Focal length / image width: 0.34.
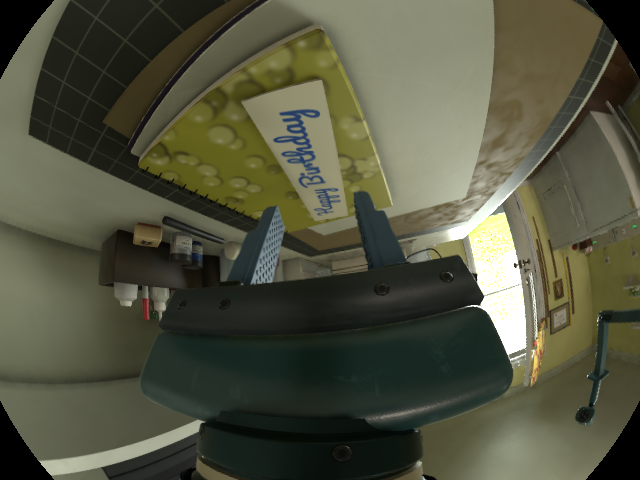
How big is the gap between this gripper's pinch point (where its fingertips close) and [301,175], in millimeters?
32

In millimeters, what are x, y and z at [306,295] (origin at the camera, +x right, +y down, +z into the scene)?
(-4, 17, 63)

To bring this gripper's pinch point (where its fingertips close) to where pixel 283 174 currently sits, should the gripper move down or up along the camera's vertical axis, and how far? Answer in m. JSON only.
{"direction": "up", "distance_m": 0.029}

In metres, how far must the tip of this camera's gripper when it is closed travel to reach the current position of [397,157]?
0.085

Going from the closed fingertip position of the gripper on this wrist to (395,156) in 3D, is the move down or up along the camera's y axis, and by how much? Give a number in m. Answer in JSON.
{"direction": "up", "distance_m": 0.049}

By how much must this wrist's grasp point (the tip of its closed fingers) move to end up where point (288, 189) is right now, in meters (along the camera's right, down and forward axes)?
(-0.025, -0.023, 0.029)

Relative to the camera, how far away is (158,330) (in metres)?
0.425

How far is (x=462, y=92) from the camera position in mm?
93

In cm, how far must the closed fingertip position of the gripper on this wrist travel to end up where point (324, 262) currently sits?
56.4

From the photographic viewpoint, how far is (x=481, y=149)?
0.538 feet

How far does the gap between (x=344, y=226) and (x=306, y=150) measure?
0.675 feet

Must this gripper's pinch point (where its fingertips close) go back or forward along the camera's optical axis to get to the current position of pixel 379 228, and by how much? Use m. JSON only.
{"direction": "back", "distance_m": 0.048}

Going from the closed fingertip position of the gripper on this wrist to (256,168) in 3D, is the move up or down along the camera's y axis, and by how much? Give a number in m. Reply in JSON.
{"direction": "up", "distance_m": 0.030}

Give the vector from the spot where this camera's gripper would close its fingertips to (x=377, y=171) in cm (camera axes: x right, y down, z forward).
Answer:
(4.9, -3.5, 1.5)

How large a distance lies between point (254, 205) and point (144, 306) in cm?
33.1

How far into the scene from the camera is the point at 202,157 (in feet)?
0.395

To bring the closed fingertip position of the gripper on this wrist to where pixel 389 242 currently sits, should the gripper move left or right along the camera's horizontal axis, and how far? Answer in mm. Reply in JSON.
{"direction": "right", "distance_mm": 33}

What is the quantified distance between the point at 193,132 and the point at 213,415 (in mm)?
130

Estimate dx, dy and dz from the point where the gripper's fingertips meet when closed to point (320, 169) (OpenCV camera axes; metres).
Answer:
(0.002, -0.032, 0.003)

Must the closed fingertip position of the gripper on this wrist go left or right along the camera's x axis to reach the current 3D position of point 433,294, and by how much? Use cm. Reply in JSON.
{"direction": "right", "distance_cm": 3.4}
